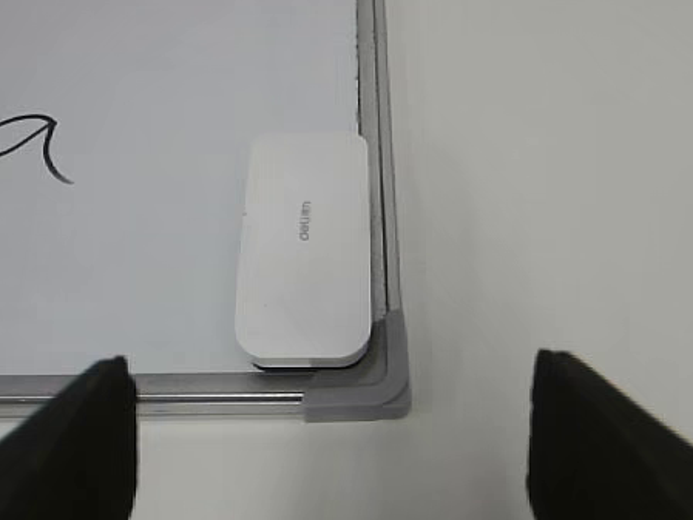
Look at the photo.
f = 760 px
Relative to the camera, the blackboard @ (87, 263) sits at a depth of 15 in.
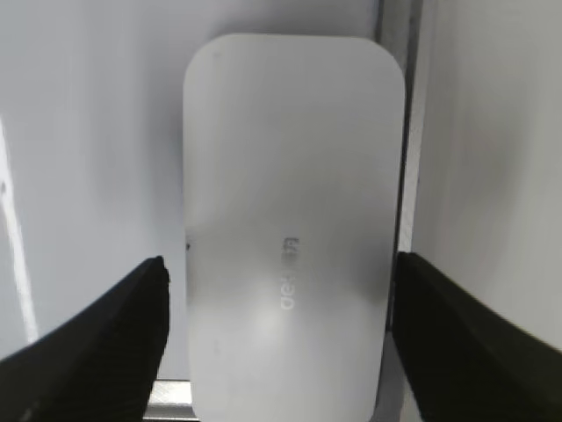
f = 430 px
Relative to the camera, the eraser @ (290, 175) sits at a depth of 5 in.
